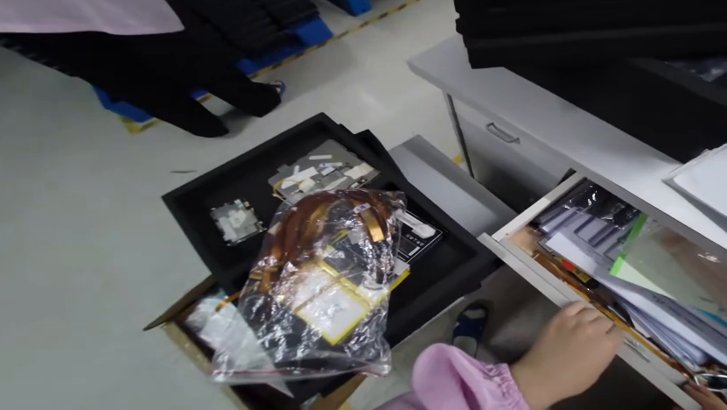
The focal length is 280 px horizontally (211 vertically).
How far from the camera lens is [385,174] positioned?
44.8cm

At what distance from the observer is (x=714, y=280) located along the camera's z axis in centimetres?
23.0

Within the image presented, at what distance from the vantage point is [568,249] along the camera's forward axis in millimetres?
360

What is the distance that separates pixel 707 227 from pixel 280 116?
6.014 ft

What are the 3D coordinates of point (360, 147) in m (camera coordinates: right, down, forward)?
(-0.005, -0.123, 0.487)

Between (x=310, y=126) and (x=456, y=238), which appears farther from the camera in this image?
(x=310, y=126)

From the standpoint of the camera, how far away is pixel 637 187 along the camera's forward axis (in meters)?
0.239

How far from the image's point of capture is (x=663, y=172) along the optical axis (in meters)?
0.228

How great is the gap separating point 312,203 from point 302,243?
75 mm

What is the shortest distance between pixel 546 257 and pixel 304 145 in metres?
0.477

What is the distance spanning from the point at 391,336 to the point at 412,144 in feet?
1.454

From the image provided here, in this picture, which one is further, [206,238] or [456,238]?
[206,238]

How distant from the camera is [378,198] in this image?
400mm

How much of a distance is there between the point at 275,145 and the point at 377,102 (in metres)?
1.495

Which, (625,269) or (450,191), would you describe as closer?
(625,269)

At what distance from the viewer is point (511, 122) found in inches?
13.60

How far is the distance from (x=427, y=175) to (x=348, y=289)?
0.283 m

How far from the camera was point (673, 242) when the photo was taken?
257mm

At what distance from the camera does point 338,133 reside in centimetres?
51.5

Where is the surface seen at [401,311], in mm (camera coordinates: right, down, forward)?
(45, 172, 365)

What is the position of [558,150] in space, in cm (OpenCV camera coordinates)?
(24.5, -9.4, 30.3)
